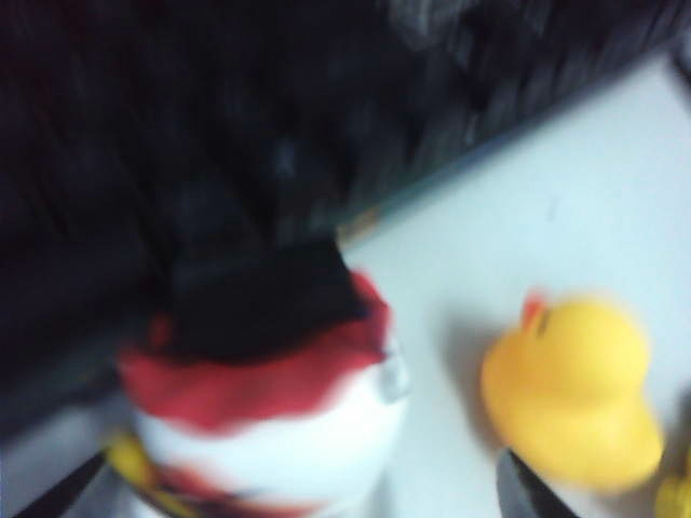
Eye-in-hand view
measured fingertip distance to the doll at pixel [271, 433]: 0.012 m
